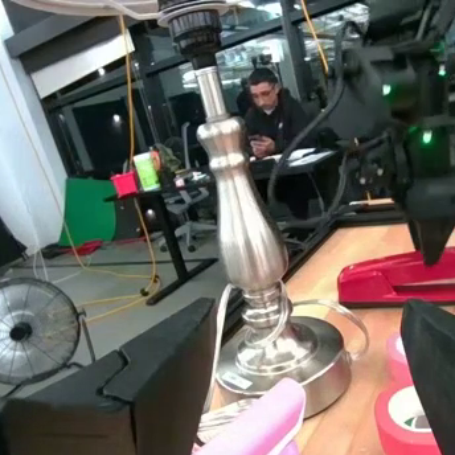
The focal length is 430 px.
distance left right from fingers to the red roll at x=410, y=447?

right 7.9 centimeters

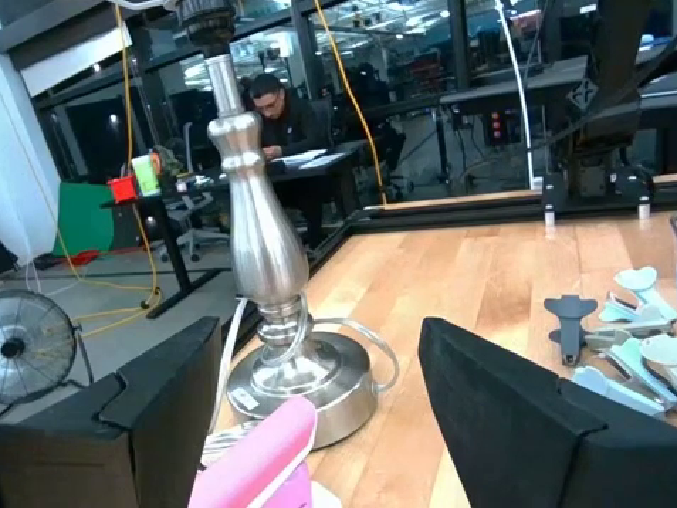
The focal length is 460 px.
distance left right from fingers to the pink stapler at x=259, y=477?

left 2.0 centimeters

